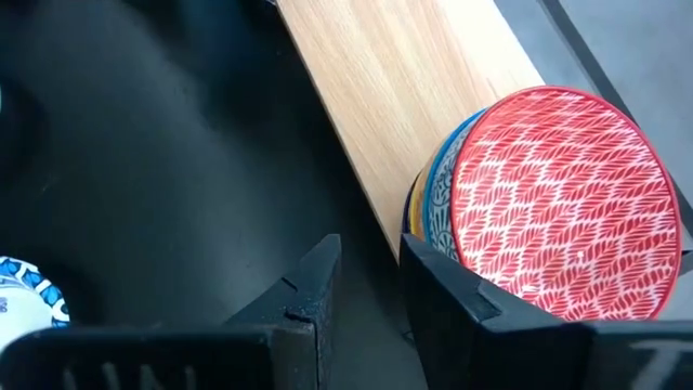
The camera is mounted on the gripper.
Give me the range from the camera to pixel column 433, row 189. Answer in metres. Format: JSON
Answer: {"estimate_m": 0.17}
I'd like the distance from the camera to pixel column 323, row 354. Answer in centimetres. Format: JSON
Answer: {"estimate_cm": 7}
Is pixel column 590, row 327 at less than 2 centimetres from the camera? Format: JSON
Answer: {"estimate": false}
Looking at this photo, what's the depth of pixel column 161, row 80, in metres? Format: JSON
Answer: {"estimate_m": 0.46}
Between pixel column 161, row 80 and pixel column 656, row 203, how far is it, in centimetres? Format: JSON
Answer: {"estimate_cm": 52}
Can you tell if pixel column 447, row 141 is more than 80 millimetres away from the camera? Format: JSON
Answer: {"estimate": true}
